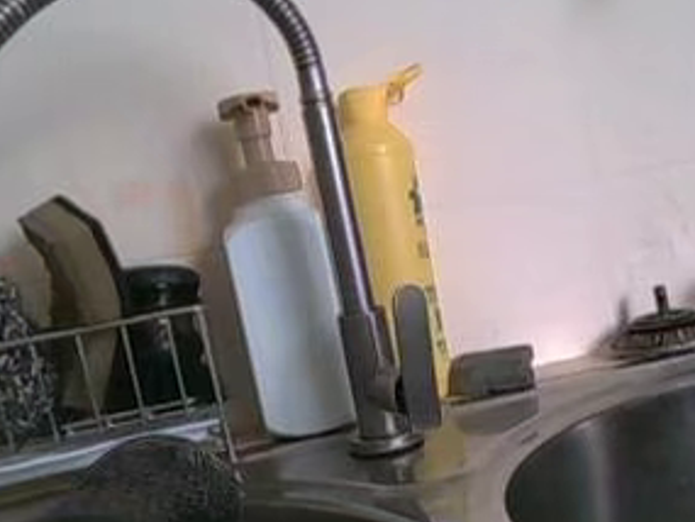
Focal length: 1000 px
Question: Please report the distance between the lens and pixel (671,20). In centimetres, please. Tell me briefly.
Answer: Judging by eye, pixel (671,20) is 66.2 centimeters from the camera.

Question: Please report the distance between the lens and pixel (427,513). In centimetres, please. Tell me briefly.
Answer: Judging by eye, pixel (427,513) is 40.9 centimeters from the camera.

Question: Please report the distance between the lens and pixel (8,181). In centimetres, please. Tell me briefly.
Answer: Judging by eye, pixel (8,181) is 59.4 centimeters from the camera.

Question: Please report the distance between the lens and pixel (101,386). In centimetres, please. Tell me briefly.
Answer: Judging by eye, pixel (101,386) is 53.9 centimeters from the camera.

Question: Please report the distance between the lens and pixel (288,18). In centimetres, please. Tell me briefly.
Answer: Judging by eye, pixel (288,18) is 49.4 centimeters from the camera.

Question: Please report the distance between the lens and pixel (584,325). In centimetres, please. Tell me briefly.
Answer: Judging by eye, pixel (584,325) is 65.0 centimeters from the camera.

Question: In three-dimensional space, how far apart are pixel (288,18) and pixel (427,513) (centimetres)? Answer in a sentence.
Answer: In the real scene, pixel (288,18) and pixel (427,513) are separated by 24.5 centimeters, point to point.

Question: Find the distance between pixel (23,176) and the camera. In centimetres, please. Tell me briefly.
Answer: The distance between the lens and pixel (23,176) is 59.6 centimeters.

